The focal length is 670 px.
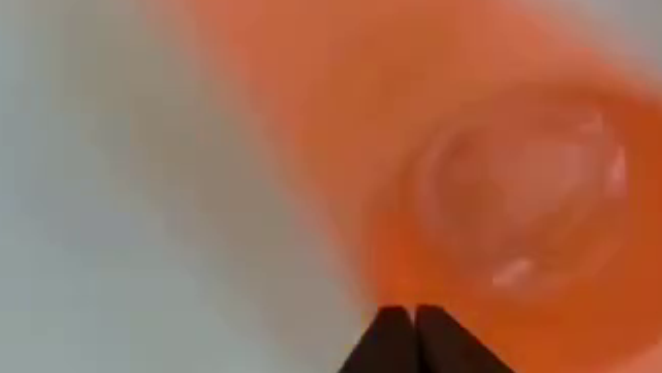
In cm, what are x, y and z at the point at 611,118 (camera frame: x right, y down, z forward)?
(5.9, -1.4, 14.0)

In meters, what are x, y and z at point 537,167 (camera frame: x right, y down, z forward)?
(0.044, -0.004, 0.144)

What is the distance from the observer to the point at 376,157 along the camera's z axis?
140 millimetres

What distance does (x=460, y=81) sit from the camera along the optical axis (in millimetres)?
137

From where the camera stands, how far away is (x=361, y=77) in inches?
5.30

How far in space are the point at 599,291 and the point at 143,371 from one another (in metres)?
0.106

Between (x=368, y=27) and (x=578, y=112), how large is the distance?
4.8cm

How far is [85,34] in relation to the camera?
13.1 centimetres

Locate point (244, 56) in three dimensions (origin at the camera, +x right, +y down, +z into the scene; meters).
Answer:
(-0.017, -0.025, 0.132)

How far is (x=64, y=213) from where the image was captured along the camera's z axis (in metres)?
0.140

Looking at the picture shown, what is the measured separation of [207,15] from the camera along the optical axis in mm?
130

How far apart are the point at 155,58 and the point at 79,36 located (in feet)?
0.049

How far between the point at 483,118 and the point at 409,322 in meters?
0.058

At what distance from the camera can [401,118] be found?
138mm

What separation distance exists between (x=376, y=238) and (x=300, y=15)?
49 millimetres

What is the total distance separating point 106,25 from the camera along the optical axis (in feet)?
0.427

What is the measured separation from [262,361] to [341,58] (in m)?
0.070

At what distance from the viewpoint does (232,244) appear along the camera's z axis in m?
0.143
